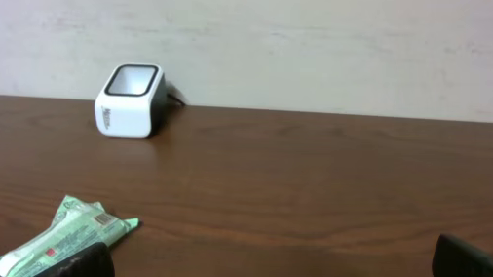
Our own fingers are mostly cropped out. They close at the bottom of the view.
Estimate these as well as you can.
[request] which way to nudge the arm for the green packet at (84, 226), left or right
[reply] left
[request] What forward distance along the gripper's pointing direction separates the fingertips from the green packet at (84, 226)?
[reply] 16.5 cm
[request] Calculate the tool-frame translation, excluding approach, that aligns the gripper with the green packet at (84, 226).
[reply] 17.1 cm to the left, 11.3 cm down
